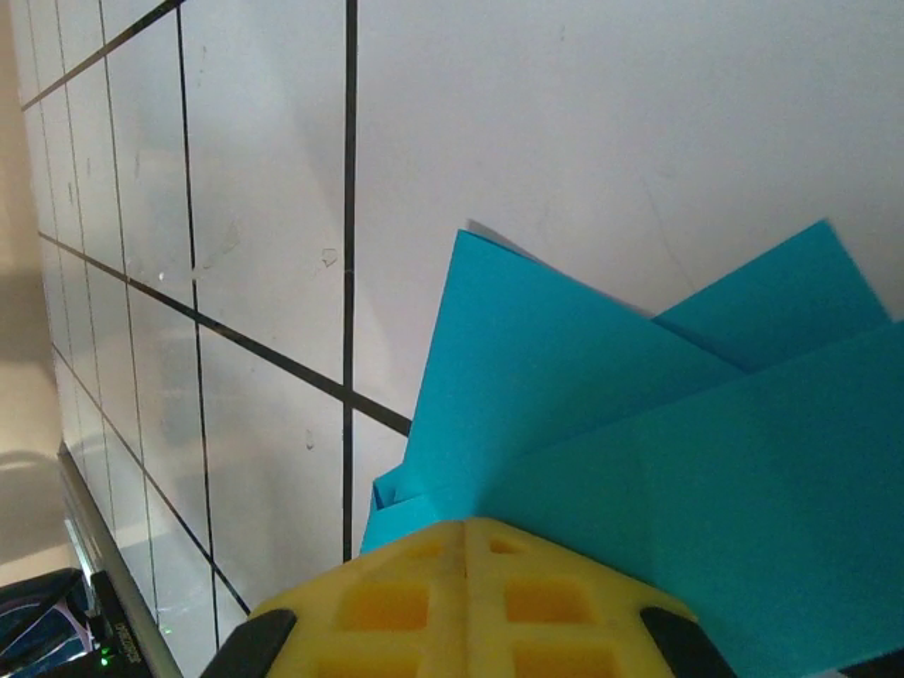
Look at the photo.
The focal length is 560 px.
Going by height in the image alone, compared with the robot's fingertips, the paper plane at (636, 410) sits higher.
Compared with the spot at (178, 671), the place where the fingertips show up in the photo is higher.
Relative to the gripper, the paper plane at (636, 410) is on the right.
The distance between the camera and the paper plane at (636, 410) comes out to 68 mm.
